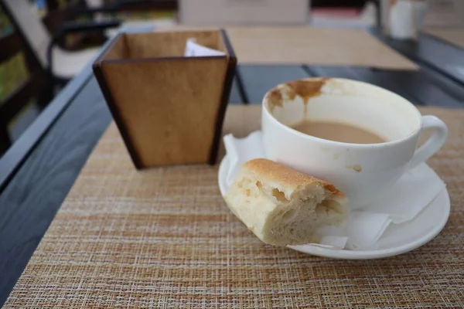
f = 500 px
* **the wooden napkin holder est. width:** 110 millimetres.
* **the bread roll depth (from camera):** 308 millimetres.
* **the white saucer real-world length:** 143 millimetres.
